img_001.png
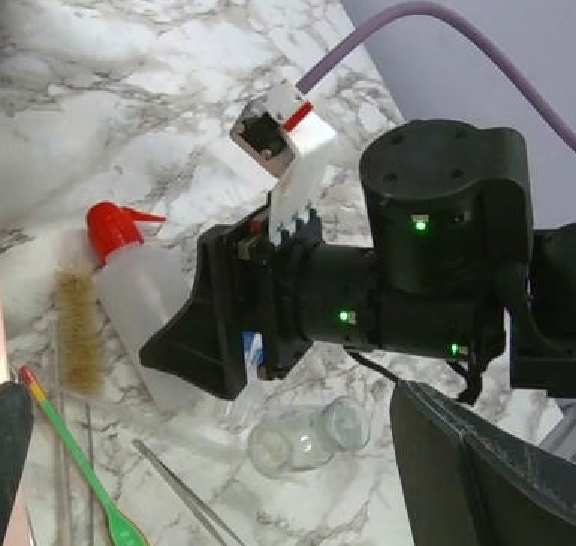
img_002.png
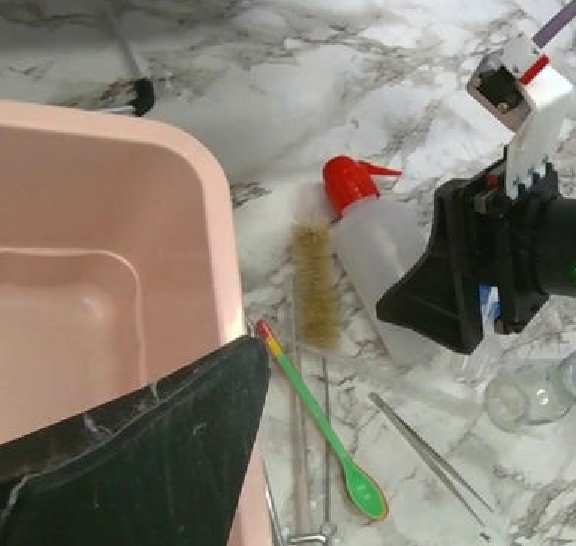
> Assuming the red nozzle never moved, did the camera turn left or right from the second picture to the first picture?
right
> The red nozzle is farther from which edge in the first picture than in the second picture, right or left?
right
